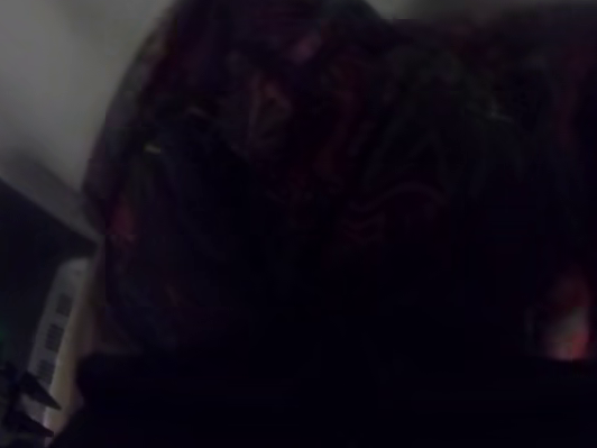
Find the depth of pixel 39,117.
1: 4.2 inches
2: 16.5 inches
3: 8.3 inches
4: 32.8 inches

4

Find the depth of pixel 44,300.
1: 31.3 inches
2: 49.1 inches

2

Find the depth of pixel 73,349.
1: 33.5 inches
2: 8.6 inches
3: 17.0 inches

1

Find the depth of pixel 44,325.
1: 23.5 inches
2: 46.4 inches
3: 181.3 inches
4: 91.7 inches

2

